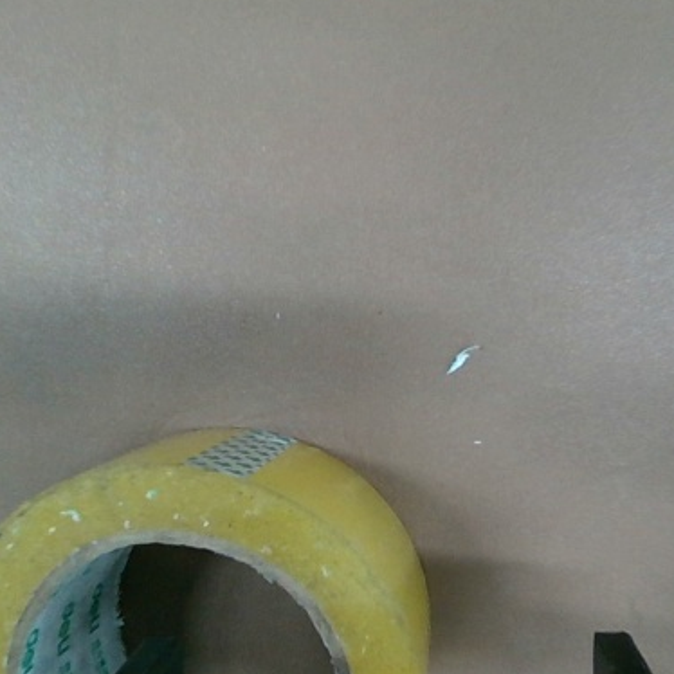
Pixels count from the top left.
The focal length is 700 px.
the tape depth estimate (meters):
0.15
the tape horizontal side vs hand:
left
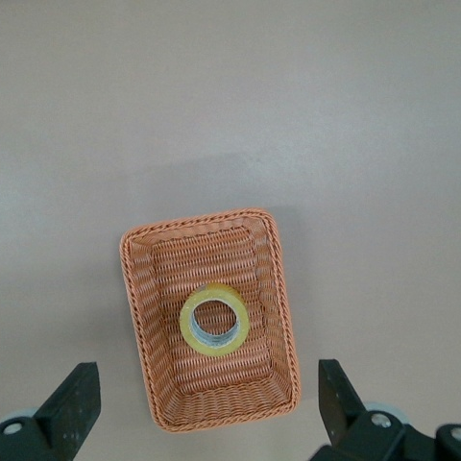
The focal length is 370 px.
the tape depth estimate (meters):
0.59
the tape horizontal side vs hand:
left
